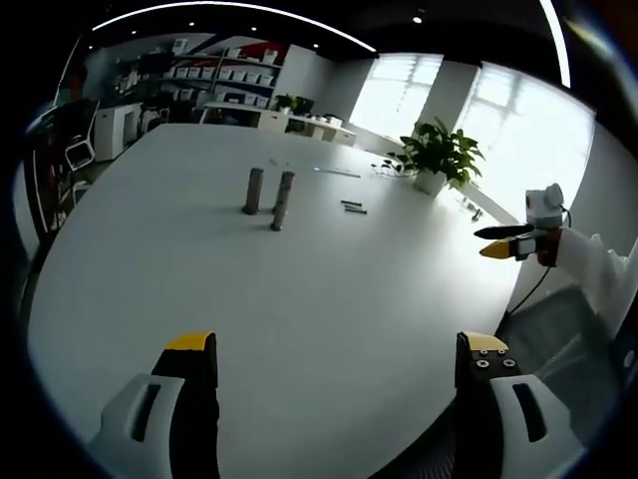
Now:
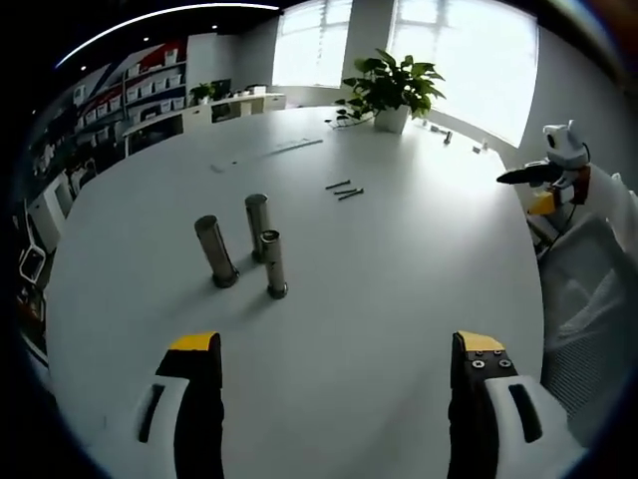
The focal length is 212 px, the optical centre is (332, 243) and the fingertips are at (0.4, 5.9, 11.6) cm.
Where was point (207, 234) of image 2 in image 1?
[255, 175]
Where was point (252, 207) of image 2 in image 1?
[285, 176]
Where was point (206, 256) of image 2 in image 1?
[247, 190]
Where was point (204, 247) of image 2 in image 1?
[249, 182]
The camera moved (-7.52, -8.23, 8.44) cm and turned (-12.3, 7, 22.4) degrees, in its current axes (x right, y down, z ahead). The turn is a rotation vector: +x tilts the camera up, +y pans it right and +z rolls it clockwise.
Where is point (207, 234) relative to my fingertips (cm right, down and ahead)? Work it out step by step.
Match in image 1: (255, 175)
Lens distortion: large, but it has little effect on this depth
Without the rotation = (255, 175) rotated by (12.3, -7, -22.4) degrees = (183, 162)
Parallax in y = 162 - 234 = -72 px
Pixels from centre = 162 - 243 = -81 px
Depth = (focal length * move down - pixels from centre * move ahead) / parallax = (212 * (-8.23) - (-81) * 8.44) / (-72) = (-1744.76 - (-683.64)) / (-72) = -1061.12 / (-72) = 14.7 cm
Right of the camera ~ -9.9 cm
Down from the camera ~ -0.8 cm
From the fingertips = (right, down, depth) - fingertips = (-9.9, -0.8, 14.7) - (0.4, 5.9, 11.6) = (-10.3, -6.7, 3.1) cm
Would closing now pinch that exact spot? no
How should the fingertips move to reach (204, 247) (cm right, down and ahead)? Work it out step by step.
Match in image 1: (249, 182)
Lens distortion: too large to triangulate
Estimated depth ~ 14.5 cm
Right of the camera ~ -10.0 cm
Down from the camera ~ 0.3 cm
From the fingertips = (right, down, depth) - fingertips = (-10.0, 0.3, 14.5) - (0.4, 5.9, 11.6) = (-10.4, -5.6, 2.9) cm
Would closing now pinch that exact spot? no
